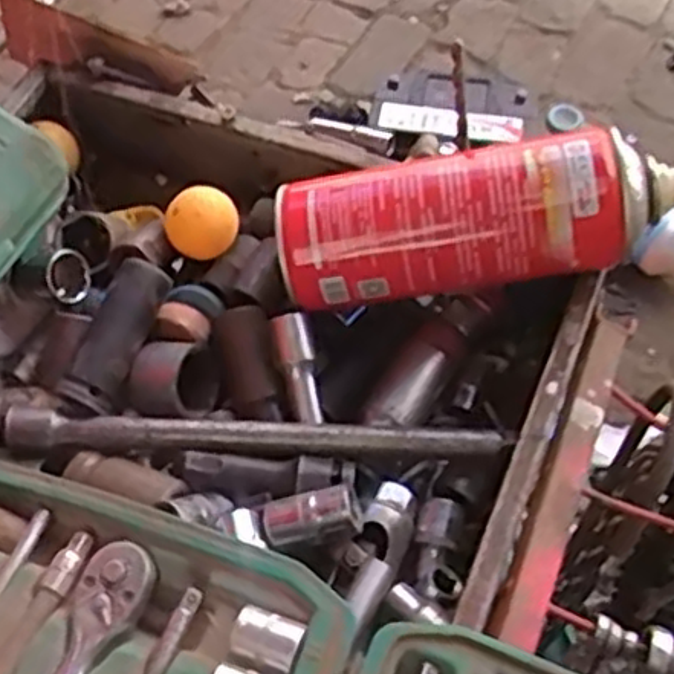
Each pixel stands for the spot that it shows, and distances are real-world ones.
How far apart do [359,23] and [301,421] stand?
1421 millimetres

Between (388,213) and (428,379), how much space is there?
87 millimetres

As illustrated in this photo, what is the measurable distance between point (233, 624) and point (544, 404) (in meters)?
0.17

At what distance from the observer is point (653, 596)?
500mm

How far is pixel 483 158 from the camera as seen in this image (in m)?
0.43

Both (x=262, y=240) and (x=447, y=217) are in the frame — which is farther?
(x=262, y=240)

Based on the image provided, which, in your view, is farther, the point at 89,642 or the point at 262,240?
the point at 262,240

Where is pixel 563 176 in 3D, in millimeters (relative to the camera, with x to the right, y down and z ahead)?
(98, -70, 411)

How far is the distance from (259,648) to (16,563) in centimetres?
10.3

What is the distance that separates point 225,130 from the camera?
51.9 centimetres

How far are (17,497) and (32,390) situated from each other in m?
0.11

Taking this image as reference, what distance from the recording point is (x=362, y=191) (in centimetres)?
43.9

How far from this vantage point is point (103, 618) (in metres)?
0.33

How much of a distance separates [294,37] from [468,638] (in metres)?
1.52

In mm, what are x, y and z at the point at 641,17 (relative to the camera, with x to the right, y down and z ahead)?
(570, -599, 1790)

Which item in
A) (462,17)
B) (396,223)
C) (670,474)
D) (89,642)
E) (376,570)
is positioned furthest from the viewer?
(462,17)

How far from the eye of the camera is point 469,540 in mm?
421

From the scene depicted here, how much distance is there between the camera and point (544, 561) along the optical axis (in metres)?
0.39

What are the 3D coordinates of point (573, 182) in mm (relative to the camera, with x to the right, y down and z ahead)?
(103, -67, 409)

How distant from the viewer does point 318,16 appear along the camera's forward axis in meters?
1.74

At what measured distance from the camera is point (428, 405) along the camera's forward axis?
1.540 feet

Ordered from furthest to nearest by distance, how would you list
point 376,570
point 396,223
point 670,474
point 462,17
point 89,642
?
point 462,17, point 670,474, point 396,223, point 376,570, point 89,642

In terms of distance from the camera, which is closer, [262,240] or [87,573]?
[87,573]
